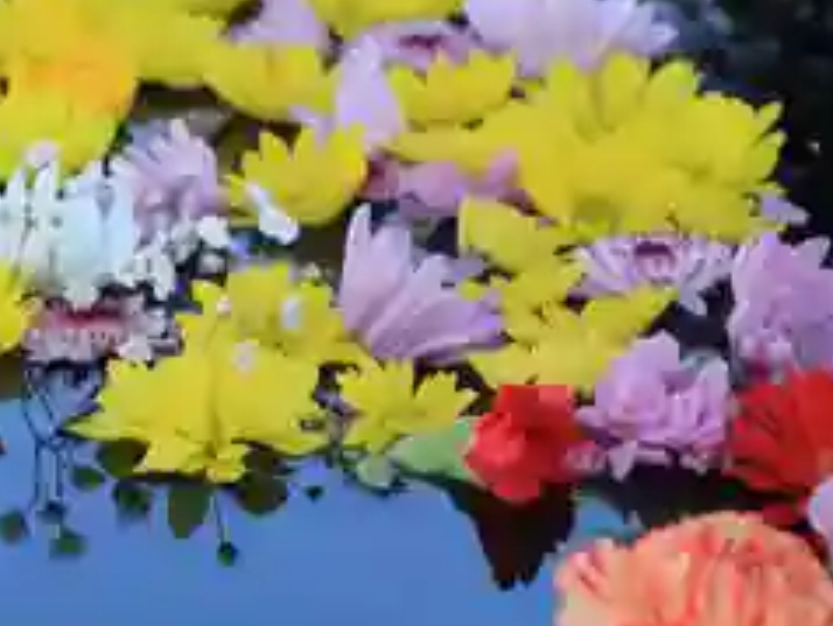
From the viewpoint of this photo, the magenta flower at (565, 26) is 1.34 m away.
